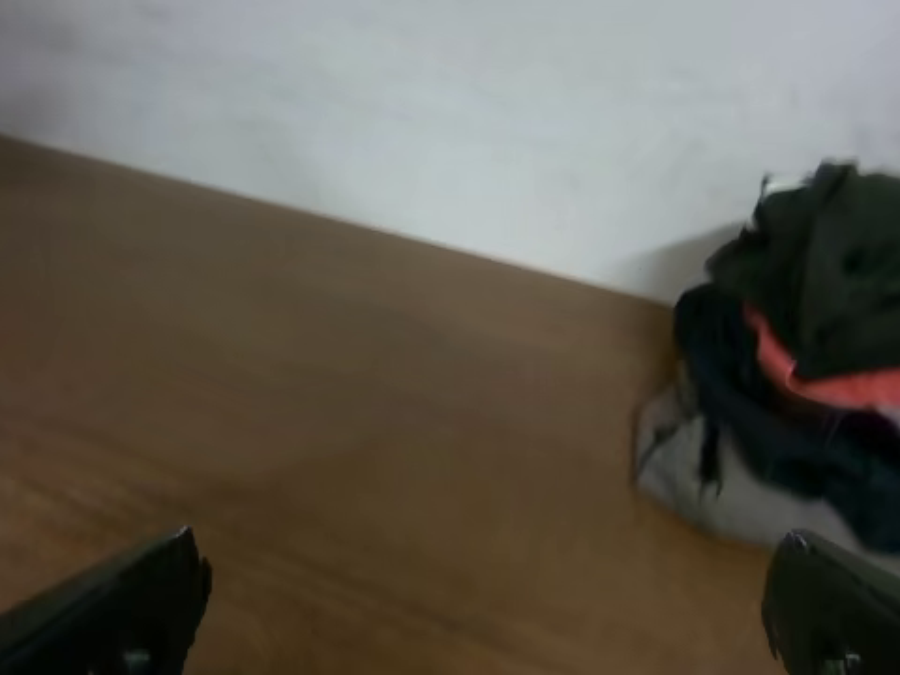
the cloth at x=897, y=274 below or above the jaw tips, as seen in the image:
above
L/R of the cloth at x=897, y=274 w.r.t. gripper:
right
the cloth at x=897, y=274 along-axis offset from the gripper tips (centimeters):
25.2
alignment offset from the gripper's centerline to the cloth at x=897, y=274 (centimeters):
right 22.9, down 3.8
